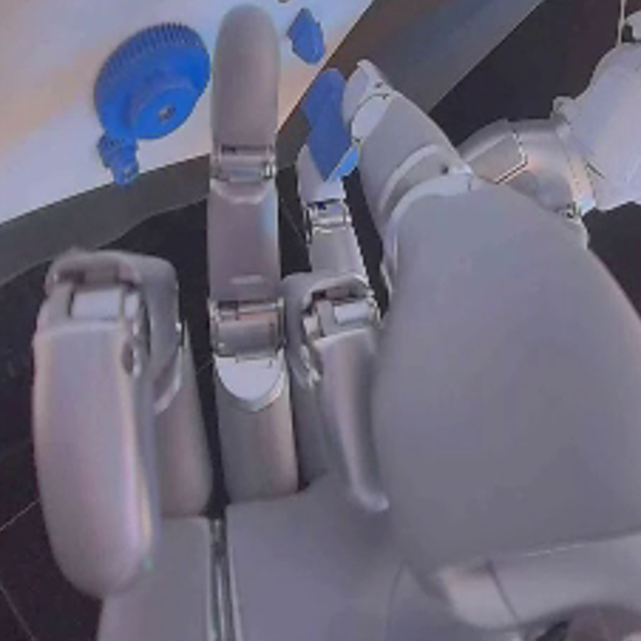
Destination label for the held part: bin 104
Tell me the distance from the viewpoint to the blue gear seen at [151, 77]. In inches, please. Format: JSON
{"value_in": 6.4}
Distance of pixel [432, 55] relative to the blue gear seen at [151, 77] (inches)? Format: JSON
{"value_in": 14.3}
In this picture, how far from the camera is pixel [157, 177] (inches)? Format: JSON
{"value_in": 10.8}
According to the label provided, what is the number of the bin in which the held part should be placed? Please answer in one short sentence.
The held part should be placed in bin 104.
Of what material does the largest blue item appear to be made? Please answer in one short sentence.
It appears to be made of plastic.
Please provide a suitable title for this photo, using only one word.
Dexterity
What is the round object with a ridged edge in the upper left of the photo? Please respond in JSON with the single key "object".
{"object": "blue gear"}
